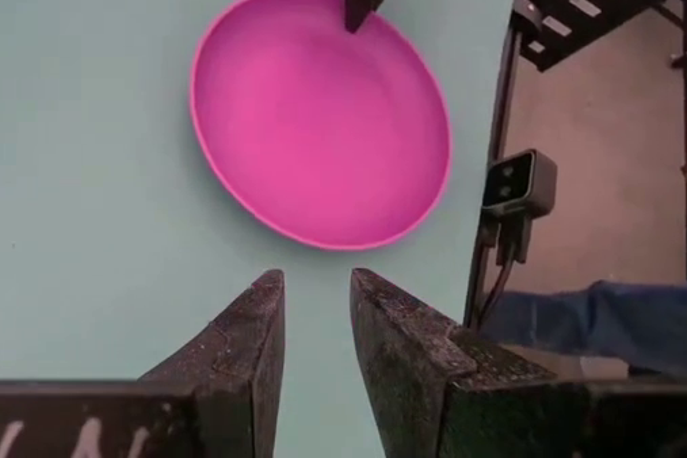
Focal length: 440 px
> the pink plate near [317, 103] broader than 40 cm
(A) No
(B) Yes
(A) No
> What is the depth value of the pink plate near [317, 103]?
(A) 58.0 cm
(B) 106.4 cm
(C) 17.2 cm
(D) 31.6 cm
(D) 31.6 cm
